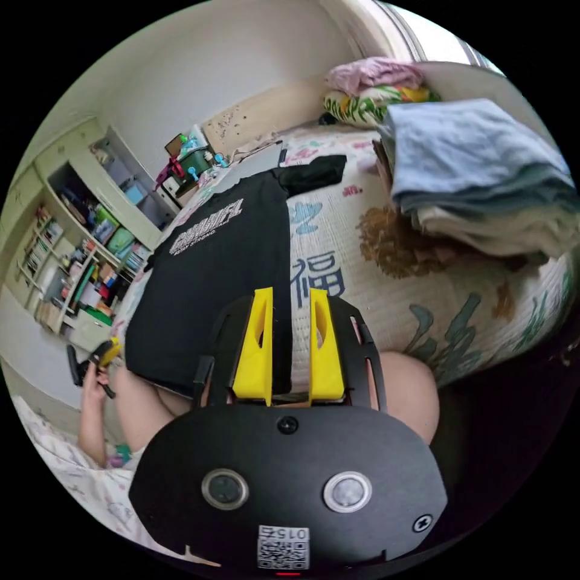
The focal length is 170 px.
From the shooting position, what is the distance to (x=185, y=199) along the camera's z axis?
1.965 m

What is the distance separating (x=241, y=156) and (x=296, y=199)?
182.2 cm

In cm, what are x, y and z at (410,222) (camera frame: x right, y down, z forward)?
(19.1, -11.4, 21.5)

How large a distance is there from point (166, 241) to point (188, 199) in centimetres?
173.2

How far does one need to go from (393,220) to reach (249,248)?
1.033 ft

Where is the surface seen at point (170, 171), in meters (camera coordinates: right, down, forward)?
(-1.807, -1.825, 1.764)

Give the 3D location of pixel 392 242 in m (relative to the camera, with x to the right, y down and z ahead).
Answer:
(0.181, -0.091, 0.262)

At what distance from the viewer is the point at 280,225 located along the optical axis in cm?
38.6

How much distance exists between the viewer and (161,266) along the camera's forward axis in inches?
24.06

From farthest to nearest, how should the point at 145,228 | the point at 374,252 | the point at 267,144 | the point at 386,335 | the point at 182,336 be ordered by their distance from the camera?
the point at 145,228, the point at 267,144, the point at 182,336, the point at 374,252, the point at 386,335

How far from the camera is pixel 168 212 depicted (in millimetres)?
2675

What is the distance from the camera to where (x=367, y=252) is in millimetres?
272

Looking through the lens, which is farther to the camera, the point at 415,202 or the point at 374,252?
the point at 374,252

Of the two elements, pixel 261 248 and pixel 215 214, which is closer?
pixel 261 248

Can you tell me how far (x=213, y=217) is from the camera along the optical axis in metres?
0.595

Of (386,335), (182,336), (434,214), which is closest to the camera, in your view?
(434,214)

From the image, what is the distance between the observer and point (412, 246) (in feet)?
0.737

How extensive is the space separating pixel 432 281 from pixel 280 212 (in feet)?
1.222

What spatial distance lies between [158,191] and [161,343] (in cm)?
290.1

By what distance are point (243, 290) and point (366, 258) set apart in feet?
0.756

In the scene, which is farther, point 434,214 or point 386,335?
point 386,335

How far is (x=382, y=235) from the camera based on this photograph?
27.7cm

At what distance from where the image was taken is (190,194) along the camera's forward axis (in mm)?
1892
